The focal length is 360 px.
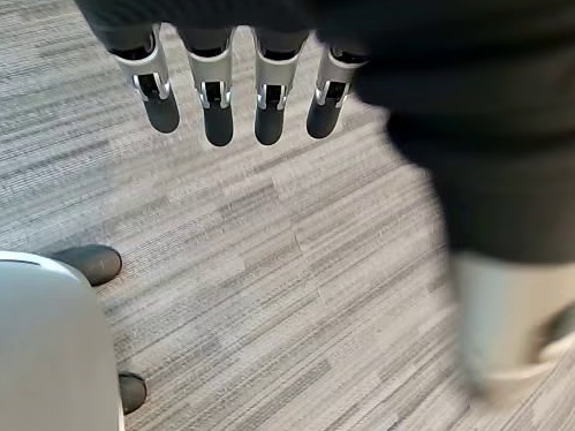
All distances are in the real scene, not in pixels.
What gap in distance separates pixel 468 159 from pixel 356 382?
29.41 inches

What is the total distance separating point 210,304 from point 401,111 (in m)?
0.580

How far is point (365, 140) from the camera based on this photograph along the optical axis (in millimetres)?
765

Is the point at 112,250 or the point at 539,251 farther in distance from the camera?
the point at 112,250

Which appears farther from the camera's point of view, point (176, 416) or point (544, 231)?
point (176, 416)

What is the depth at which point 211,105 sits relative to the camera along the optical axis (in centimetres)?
17.8

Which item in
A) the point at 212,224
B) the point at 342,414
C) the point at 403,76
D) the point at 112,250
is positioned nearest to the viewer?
the point at 403,76

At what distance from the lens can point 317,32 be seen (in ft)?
0.264

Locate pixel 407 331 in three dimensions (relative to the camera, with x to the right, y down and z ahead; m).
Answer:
(0.260, 0.251, 0.795)

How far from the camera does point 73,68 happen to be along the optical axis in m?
0.538

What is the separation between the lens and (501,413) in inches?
36.18

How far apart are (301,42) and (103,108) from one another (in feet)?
1.692

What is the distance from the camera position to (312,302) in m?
0.697

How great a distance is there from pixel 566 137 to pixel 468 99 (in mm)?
19

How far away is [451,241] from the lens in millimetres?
101

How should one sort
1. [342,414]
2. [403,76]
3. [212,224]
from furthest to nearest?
[342,414] > [212,224] > [403,76]

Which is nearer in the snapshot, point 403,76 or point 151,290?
point 403,76

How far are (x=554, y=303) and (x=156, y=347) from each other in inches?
22.99

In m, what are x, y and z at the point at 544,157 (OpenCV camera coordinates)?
(0.049, -0.011, 0.072)

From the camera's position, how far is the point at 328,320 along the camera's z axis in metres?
0.711

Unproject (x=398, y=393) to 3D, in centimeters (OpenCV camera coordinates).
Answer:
(23.5, 37.9, 77.8)

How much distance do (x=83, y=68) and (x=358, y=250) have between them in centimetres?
58.7

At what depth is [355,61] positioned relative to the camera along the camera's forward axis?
0.423ft
